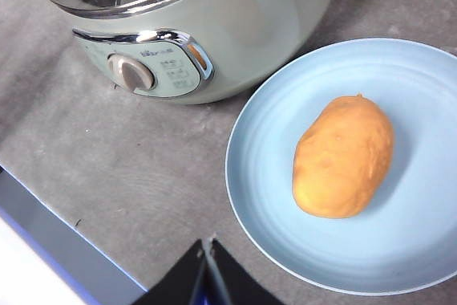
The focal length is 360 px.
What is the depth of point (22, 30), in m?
0.53
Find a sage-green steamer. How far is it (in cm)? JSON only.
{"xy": [265, 36], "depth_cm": 27.9}
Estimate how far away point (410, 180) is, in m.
0.27
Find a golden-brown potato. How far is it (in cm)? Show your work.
Location: (342, 156)
Edge pixels: (308, 213), (375, 104)
Apparent span = √((375 - 308)² + (213 - 104)²) = 128 px
Actual span ≈ 8.8 cm
Depth = focal length × actual span / apparent span = 360 × 8.8 / 128 = 24.8 cm
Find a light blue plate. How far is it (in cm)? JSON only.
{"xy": [416, 253], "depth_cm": 24.8}
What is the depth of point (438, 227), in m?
0.25
